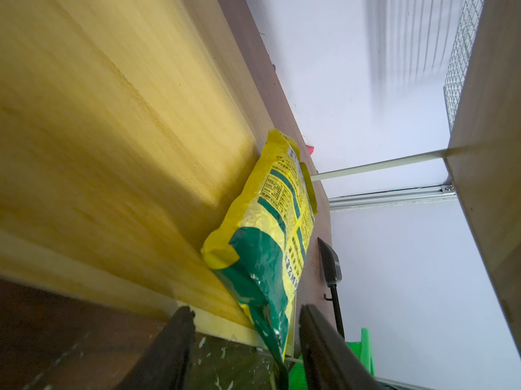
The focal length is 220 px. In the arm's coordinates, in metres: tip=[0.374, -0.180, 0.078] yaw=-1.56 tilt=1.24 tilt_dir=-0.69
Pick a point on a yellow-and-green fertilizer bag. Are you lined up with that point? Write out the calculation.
Yellow-and-green fertilizer bag: at (255, 251)
Going straight down, the gripper lands at: (146, 307)
Error right in the picture ≈ 0.035 m
Error up in the picture ≈ 0.029 m
Picture right, in the arm's axes = (cos(yaw), sin(yaw)) = (cos(-1.56), sin(-1.56)) = (0.011, -1.000)
Picture up, in the arm's axes = (-sin(yaw), cos(yaw)) = (1.000, 0.011)
Move = error right × picture right + error up × picture up = 0.035 × (0.011, -1.000) + 0.029 × (1.000, 0.011) = (0.029, -0.035) m
Goal = tip + move = (0.374, -0.180) + (0.029, -0.035) = (0.403, -0.215) m
Distance to move = √(0.029² + (-0.035)²) = 0.045 m
Lined up (within 0.02 m)? 0.045 ≥ 0.02, so no
